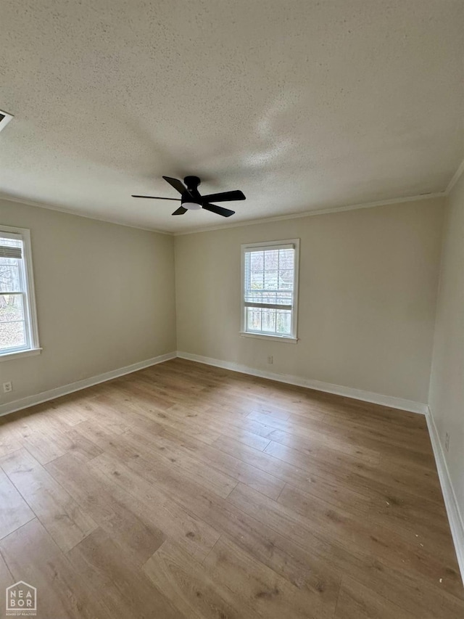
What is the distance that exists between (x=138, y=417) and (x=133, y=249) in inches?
109

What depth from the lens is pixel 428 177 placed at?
230cm

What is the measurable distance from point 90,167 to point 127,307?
250 centimetres

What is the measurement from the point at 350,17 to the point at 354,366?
328cm

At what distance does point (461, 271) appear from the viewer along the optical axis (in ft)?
6.27

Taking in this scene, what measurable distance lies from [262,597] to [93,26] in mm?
2661

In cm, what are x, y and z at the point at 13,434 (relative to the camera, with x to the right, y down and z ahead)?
(-228, 130, 253)

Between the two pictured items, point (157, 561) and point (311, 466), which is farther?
point (311, 466)

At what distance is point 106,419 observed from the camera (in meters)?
2.83

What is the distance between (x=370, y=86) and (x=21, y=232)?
3723mm

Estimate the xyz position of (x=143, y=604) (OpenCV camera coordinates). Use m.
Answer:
(-0.43, 1.44, 1.19)

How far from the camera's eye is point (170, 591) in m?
1.24

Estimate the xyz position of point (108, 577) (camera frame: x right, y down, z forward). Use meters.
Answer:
(-0.66, 1.43, 1.30)

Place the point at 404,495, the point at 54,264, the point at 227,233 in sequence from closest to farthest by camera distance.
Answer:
the point at 404,495 → the point at 54,264 → the point at 227,233

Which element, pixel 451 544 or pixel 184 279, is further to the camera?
pixel 184 279

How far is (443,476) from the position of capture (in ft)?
6.27

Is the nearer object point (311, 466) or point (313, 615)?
point (313, 615)

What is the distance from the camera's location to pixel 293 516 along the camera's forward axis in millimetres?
1648

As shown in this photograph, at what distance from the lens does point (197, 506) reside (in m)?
1.72

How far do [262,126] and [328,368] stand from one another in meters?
3.06

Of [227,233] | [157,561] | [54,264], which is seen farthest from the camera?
[227,233]

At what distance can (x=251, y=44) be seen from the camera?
1022mm

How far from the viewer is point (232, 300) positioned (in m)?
4.32
